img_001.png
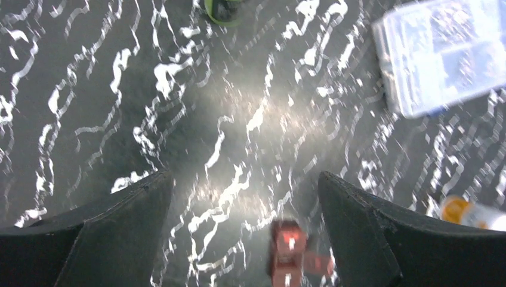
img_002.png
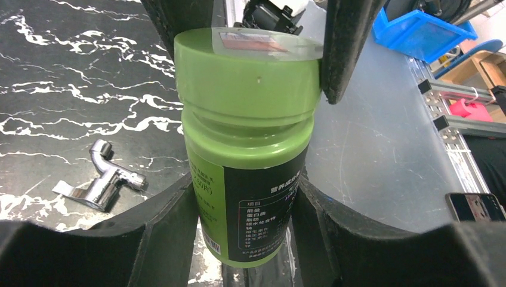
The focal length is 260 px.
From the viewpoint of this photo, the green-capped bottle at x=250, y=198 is 9.7 cm away.
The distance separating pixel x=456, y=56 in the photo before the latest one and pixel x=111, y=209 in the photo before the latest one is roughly 44.0 cm.
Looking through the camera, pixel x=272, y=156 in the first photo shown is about 35.2 cm away.
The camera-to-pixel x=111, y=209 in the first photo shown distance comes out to 8.8 cm.
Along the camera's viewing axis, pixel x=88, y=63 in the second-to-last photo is 29.9 cm out.
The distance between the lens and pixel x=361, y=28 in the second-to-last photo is 34.6 cm.
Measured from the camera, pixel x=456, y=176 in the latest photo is 56.3 cm away.
